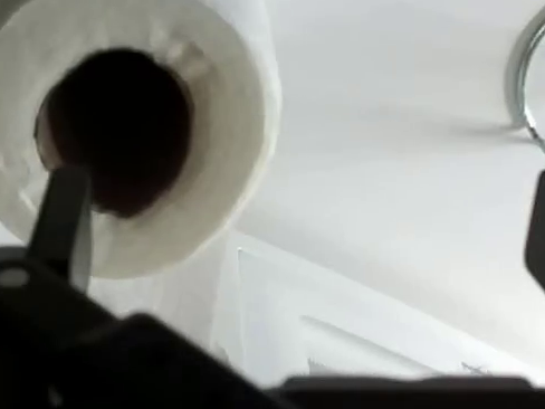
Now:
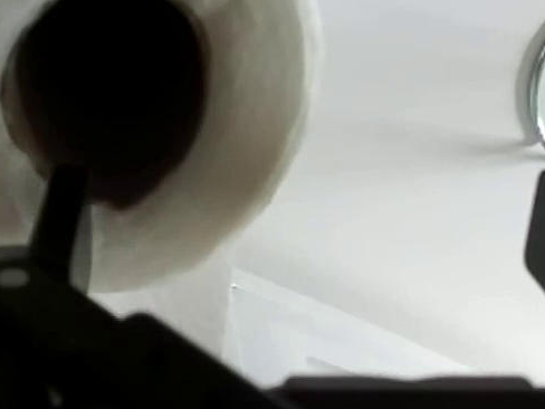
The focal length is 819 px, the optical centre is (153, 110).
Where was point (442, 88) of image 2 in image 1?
[436, 77]
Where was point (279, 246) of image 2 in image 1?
[283, 214]
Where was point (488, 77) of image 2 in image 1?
[479, 68]
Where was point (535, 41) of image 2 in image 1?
[524, 35]
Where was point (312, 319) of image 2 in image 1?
[310, 280]
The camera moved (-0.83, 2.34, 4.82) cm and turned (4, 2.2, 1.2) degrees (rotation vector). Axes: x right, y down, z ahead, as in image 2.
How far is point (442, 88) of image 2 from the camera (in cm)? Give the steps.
Match in image 1: (436, 77)
Lens distortion: small
With the camera's turn undone = (436, 77) rotated by (-4, -2.2, -1.2) degrees = (401, 129)
Disparity in x = 401 - 442 = -41 px
Pixels from centre = 401 - 153 = 248 px
Depth = (focal length * move right - pixels from centre * move ahead) / disparity = (819 * (-0.83) - 248 * 4.82) / (-41) = (-679.77 - 1195.36) / (-41) = -1875.13 / (-41) = 45.7 cm
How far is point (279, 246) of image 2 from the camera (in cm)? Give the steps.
Match in image 1: (283, 214)
Lens distortion: small
With the camera's turn undone = (283, 214) rotated by (-4, -2.2, -1.2) degrees = (255, 270)
Disparity in x = 255 - 279 = -24 px
Pixels from centre = 255 - 153 = 102 px
Depth = (focal length * move right - pixels from centre * move ahead) / disparity = (819 * (-0.83) - 102 * 4.82) / (-24) = (-679.77 - 491.64) / (-24) = -1171.41 / (-24) = 48.8 cm
